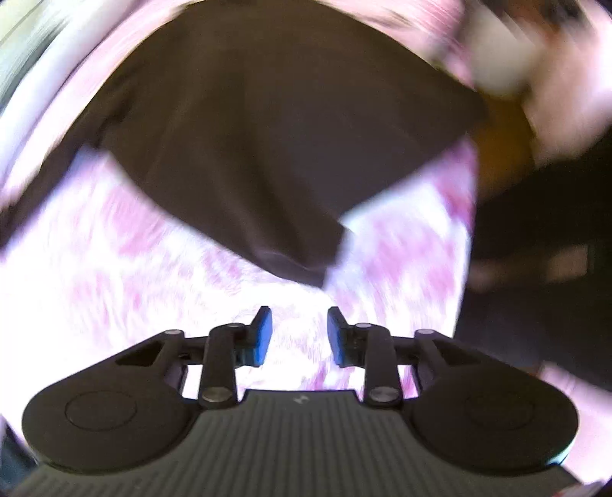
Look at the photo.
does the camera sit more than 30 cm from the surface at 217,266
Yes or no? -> No
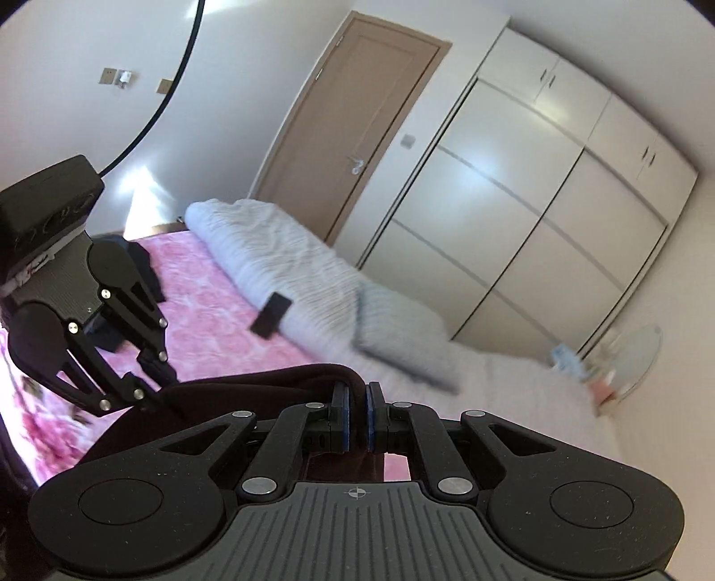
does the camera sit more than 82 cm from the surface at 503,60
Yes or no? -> Yes
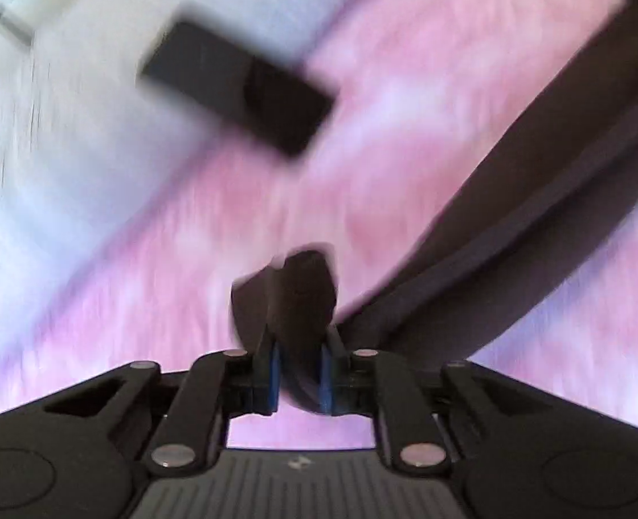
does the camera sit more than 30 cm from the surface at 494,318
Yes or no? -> No
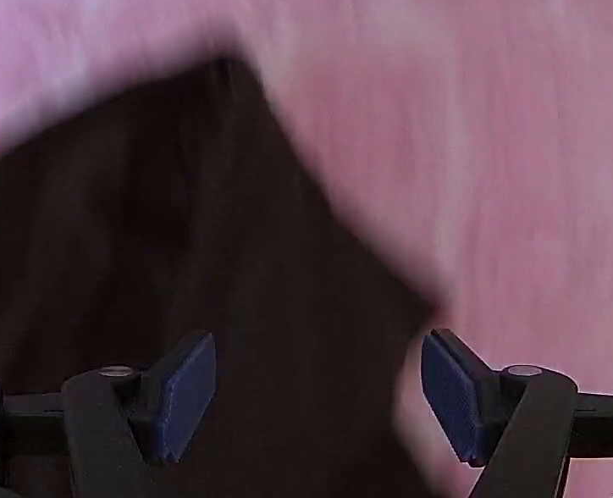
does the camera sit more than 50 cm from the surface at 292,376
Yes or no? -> No
